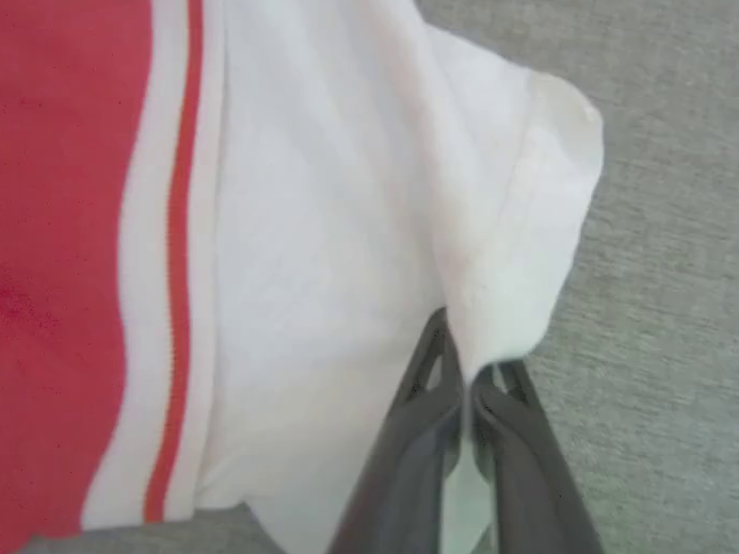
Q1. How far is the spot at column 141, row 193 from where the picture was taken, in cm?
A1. 11.1

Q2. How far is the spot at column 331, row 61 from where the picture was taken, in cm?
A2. 11.2

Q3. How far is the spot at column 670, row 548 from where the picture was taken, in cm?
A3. 9.8

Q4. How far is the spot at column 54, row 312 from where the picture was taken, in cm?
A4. 11.0

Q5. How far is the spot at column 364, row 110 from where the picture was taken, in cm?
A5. 11.1

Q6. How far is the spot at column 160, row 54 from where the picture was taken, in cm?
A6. 11.4

